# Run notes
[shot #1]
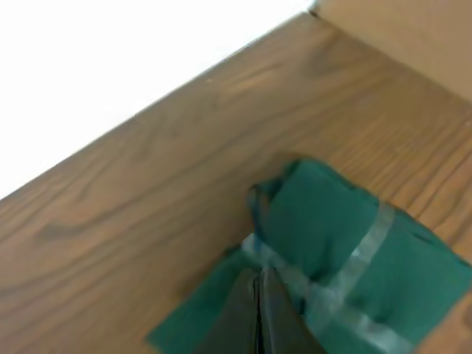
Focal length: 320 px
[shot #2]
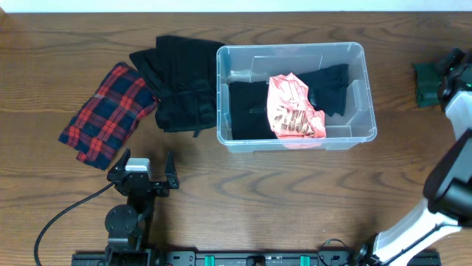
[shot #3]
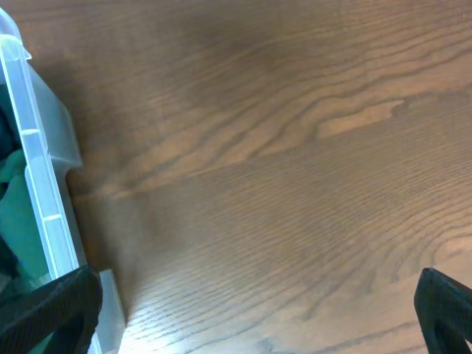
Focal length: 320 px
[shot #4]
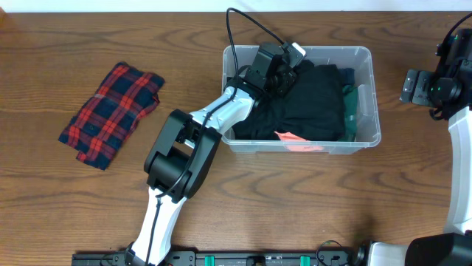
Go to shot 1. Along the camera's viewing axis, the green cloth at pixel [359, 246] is 0.20 m out.
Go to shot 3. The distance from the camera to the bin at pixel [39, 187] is 0.18 m.
